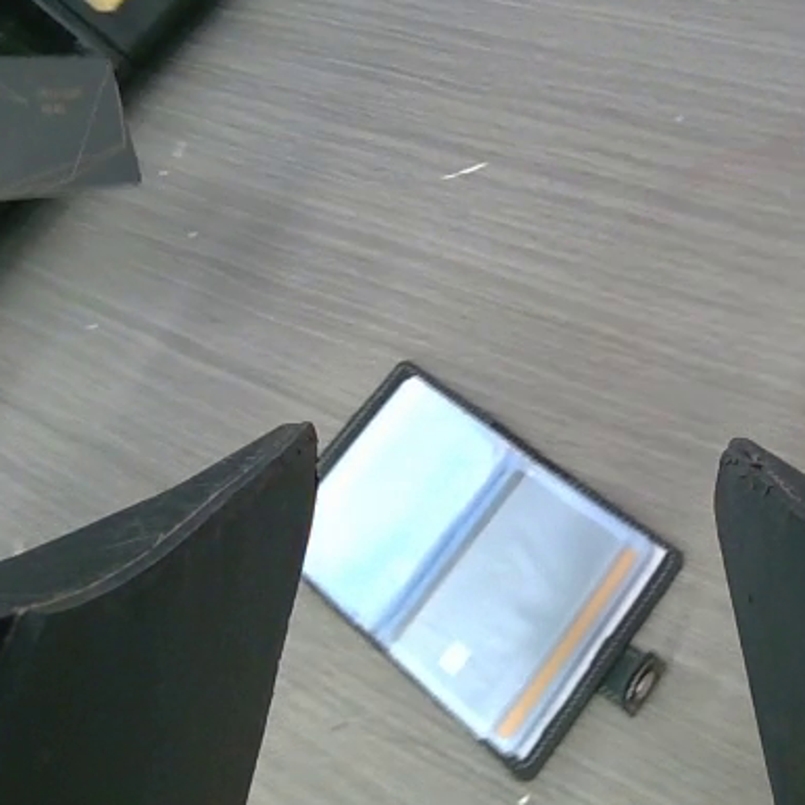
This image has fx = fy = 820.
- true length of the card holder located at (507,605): 17.3 cm.
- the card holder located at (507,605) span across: 10.1 cm.
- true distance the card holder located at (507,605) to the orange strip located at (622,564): 4.8 cm.
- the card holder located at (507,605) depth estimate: 31.8 cm.
